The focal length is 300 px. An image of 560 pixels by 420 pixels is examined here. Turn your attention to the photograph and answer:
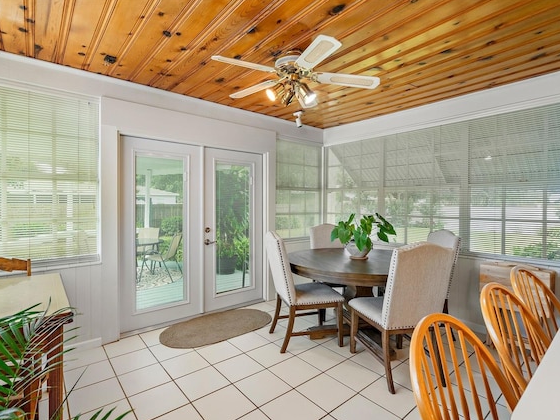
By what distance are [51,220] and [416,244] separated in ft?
9.48

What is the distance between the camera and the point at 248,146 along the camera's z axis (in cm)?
373

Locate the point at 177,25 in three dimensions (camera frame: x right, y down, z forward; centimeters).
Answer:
(-66, -118, 192)

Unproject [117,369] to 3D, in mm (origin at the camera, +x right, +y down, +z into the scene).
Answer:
(-1272, 1248, 2330)

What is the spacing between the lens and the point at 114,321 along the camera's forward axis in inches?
109

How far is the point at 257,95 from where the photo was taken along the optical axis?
315 centimetres

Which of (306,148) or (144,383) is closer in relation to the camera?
(144,383)

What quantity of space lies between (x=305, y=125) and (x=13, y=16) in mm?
3276

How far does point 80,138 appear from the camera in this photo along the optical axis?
264 cm

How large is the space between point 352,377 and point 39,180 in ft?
9.66

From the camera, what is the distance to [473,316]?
3.10m

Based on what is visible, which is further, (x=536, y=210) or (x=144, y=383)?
(x=536, y=210)

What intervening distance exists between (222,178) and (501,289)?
9.46ft

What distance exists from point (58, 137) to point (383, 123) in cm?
358

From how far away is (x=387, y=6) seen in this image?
5.72 ft

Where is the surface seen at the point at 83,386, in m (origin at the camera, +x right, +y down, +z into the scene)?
(-1.39, 1.25, 2.10)

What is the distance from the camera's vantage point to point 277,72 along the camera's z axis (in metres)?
2.04

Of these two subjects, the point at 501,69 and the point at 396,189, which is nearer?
the point at 501,69

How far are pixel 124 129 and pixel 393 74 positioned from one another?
8.21 ft

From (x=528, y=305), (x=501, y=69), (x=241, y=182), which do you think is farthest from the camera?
(x=241, y=182)

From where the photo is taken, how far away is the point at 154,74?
8.76 feet

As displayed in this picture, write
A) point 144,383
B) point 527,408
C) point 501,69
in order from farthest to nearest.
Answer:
point 501,69 → point 144,383 → point 527,408

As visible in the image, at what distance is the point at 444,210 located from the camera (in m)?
3.41
